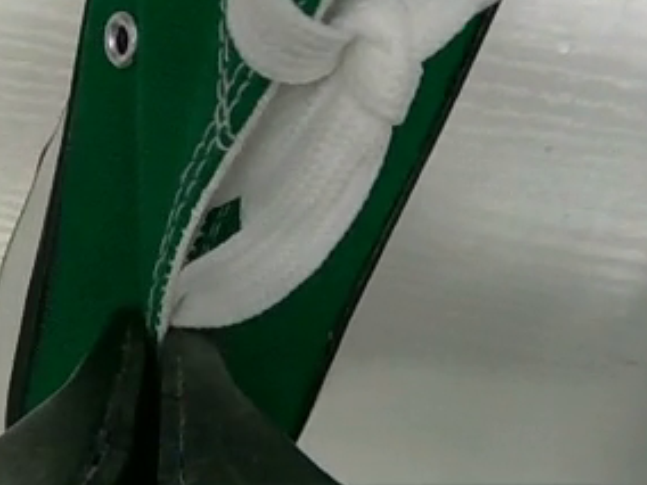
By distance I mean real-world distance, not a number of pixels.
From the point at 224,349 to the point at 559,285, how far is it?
0.103 meters

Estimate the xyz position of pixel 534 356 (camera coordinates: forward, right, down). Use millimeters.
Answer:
(212, 47, 25)

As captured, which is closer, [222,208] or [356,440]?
[222,208]

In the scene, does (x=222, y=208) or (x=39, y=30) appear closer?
(x=222, y=208)

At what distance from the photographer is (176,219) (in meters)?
0.119

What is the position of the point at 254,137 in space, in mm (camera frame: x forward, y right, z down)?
(113, -9, -13)

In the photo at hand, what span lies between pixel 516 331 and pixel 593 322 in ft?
0.056

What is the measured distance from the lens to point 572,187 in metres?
0.203

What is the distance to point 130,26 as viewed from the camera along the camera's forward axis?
12.8 cm

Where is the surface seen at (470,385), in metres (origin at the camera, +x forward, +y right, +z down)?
(0.213, 0.033, 0.033)

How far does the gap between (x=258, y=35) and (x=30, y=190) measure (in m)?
0.111

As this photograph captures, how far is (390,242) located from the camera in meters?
0.204

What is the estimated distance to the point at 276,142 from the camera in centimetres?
11.2

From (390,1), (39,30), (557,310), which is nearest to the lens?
(390,1)

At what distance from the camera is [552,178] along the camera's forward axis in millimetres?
202

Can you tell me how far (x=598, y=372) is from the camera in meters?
0.214

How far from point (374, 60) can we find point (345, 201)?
1.8 centimetres

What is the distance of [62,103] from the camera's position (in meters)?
0.193

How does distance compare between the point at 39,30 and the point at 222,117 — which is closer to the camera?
the point at 222,117

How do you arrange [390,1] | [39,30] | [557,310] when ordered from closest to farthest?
1. [390,1]
2. [39,30]
3. [557,310]

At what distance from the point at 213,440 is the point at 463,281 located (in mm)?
125

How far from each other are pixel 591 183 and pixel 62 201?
0.381 ft

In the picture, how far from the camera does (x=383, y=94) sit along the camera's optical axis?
0.108 meters
